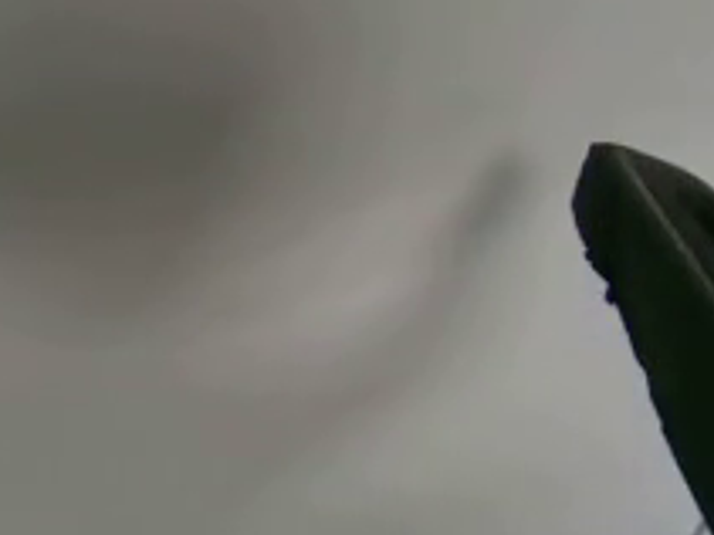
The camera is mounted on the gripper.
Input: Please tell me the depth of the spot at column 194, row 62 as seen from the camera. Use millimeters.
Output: about 141 millimeters
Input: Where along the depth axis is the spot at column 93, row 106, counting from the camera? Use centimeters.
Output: about 14.3 centimeters
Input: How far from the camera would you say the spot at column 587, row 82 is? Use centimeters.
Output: about 16.9 centimeters
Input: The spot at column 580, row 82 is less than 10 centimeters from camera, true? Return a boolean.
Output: false
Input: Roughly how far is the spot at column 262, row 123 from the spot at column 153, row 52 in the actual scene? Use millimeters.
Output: about 23 millimeters
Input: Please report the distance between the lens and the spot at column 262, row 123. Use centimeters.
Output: about 15.6 centimeters
